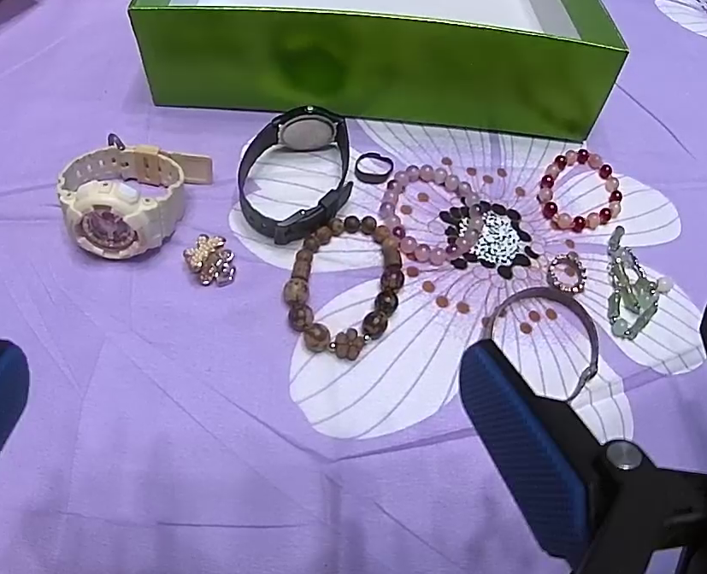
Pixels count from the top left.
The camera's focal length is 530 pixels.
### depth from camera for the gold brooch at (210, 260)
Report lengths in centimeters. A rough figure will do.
approximately 23 centimeters

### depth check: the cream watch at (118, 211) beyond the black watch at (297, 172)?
nope

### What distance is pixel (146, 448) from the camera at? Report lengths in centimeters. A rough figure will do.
approximately 20 centimeters

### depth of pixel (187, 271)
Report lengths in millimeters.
approximately 241 millimeters

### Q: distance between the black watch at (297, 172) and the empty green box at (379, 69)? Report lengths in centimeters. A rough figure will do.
approximately 7 centimeters

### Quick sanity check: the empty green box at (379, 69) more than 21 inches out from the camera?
nope

